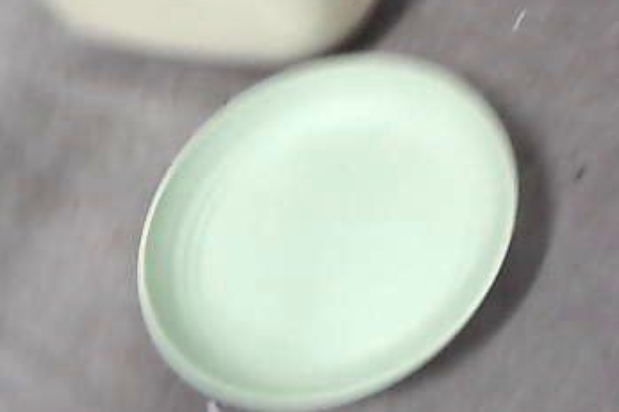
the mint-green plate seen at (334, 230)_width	199 mm.
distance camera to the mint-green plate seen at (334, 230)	422 mm.
